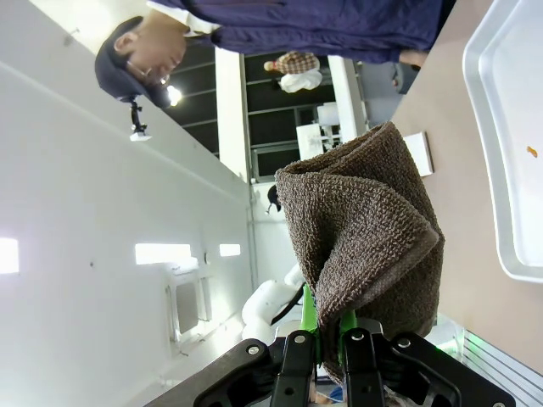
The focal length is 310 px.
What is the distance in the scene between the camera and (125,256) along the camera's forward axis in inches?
90.81

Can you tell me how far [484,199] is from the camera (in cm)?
43.4

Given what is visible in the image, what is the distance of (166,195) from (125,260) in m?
0.999

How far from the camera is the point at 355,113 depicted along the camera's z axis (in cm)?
188.9

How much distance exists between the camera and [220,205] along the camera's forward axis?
15.595 ft

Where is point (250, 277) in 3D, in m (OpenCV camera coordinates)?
(-0.310, 1.221, 5.743)

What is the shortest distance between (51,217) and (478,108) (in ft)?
6.756

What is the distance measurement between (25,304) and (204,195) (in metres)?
3.006

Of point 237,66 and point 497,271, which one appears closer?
point 497,271

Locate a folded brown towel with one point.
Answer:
[361, 246]

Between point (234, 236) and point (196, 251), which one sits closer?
point (196, 251)

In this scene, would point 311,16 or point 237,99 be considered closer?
point 311,16

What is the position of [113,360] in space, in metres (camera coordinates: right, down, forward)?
(-1.123, 1.080, 1.890)

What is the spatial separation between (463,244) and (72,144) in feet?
7.344

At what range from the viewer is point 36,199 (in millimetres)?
1478

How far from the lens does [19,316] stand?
120.5 cm

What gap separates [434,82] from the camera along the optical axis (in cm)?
56.4

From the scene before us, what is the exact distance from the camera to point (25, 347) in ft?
3.894
